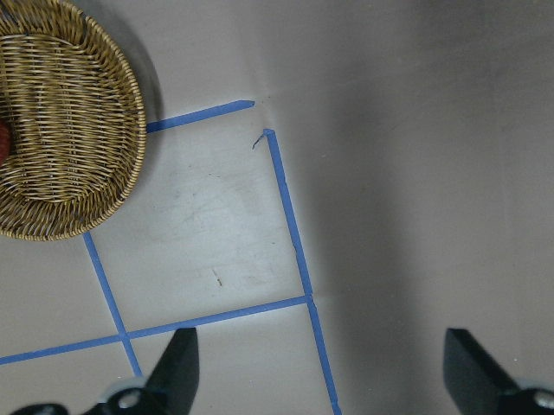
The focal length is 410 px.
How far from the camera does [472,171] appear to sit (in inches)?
17.31

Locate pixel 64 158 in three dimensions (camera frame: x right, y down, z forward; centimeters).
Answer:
(-23.7, -5.3, 43.5)

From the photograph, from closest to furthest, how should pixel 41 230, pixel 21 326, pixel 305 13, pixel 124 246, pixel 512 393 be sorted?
1. pixel 512 393
2. pixel 305 13
3. pixel 41 230
4. pixel 124 246
5. pixel 21 326

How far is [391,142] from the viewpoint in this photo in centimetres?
43.2

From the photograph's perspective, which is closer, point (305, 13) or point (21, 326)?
point (305, 13)

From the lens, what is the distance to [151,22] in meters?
0.401

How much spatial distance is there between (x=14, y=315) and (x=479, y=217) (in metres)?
0.568

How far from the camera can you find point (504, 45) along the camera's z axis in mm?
402

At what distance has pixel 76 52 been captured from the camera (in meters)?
0.406

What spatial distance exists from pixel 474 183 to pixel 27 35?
0.491m

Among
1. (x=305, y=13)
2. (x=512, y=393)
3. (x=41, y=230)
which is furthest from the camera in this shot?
(x=41, y=230)

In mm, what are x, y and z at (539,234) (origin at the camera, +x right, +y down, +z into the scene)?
(292, 31, 461)

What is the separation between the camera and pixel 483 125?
0.426 m

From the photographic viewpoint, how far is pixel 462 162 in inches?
17.20

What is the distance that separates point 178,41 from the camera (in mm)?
406

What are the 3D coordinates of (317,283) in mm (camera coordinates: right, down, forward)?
(39, 89, 477)

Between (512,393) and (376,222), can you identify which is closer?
(512,393)

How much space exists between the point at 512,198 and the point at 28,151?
1.750ft

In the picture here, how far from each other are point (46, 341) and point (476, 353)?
0.543 meters

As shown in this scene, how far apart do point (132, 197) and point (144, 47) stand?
0.526ft

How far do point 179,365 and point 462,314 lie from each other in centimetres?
45.3

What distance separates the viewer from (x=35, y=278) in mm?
481

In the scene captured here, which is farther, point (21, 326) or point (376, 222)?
point (21, 326)
